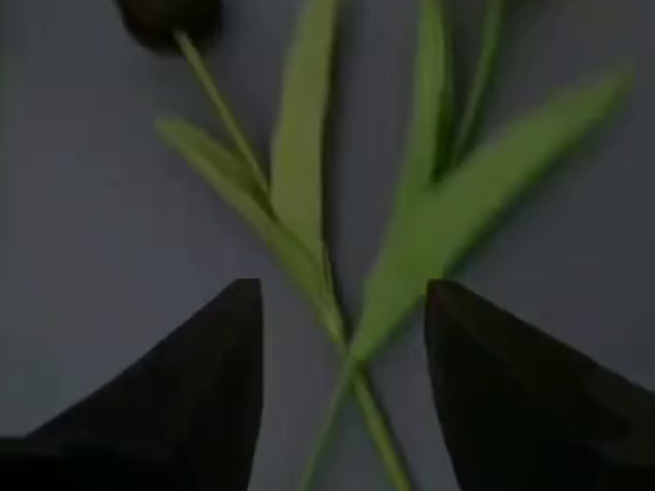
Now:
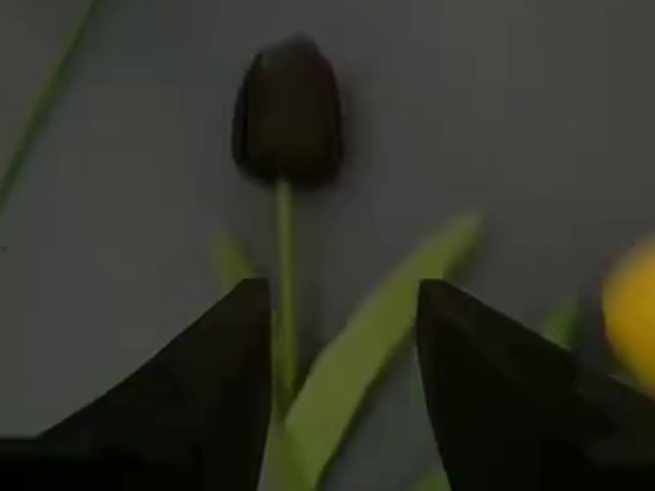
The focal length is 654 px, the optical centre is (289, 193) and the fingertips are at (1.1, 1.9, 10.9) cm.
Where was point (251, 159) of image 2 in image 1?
[145, 27]
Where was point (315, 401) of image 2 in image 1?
[287, 186]
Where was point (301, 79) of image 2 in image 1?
out of view
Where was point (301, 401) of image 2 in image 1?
[276, 189]
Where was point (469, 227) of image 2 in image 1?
out of view
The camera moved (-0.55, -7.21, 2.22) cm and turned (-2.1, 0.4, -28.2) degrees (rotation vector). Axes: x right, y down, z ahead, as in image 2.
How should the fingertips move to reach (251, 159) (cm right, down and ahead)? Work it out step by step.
In image 1: (145, 27)
Lens distortion: small
Corrected for the turn = (145, 27) rotated by (2.1, -0.4, 28.2) degrees = (241, -48)
Shift in y = -48 − 159 = -207 px
Pixels from centre = -48 − 193 = -241 px
Depth = (focal length × move down − pixels from centre × move ahead) / shift = (654 × (-7.21) − (-241) × 2.22) / (-207) = (-4715.34 − (-535.02)) / (-207) = -4180.32 / (-207) = 20.2 cm
Right of the camera = (x − centre x) × depth / focal length = (251 − 289) × 20.2 / 654 = -1.2 cm
Down from the camera = (y − centre y) × depth / focal length = (159 − 193) × 20.2 / 654 = -1.1 cm
From the fingertips = (right, down, depth) − fingertips = (-1.2, -1.1, 20.2) − (1.1, 1.9, 10.9) = (-2.3, -3.0, 9.3) cm
Between the fingers? no
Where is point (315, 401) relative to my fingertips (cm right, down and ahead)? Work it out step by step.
In image 1: (287, 186)
Lens distortion: small
Corrected for the turn = (287, 186) rotated by (2.1, -0.4, 28.2) degrees = (292, 162)
Shift in y = 162 − 401 = -239 px
Pixels from centre = 162 − 193 = -31 px
Depth = (focal length × move down − pixels from centre × move ahead) / shift = (654 × (-7.21) − (-31) × 2.22) / (-239) = (-4715.34 − (-68.82)) / (-239) = -4646.52 / (-239) = 19.4 cm
Right of the camera = (x − centre x) × depth / focal length = (315 − 289) × 19.4 / 654 = 0.8 cm
Down from the camera = (y − centre y) × depth / focal length = (401 − 193) × 19.4 / 654 = 6.2 cm
From the fingertips = (right, down, depth) − fingertips = (0.8, 6.2, 19.4) − (1.1, 1.9, 10.9) = (-0.3, 4.3, 8.5) cm
Between the fingers? no
